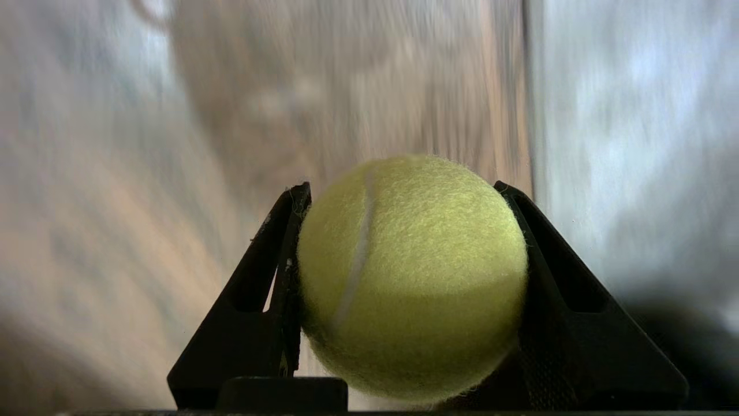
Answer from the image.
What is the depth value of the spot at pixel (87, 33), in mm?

It's roughly 219 mm from the lens.

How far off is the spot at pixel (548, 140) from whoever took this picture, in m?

Roughly 0.364 m.

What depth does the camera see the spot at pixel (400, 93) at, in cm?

About 29.8 cm.

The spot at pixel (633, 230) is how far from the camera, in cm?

Somewhere near 49.4 cm.

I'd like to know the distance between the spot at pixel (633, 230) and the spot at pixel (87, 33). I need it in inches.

That's roughly 23.5 in.

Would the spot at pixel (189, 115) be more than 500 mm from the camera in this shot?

No

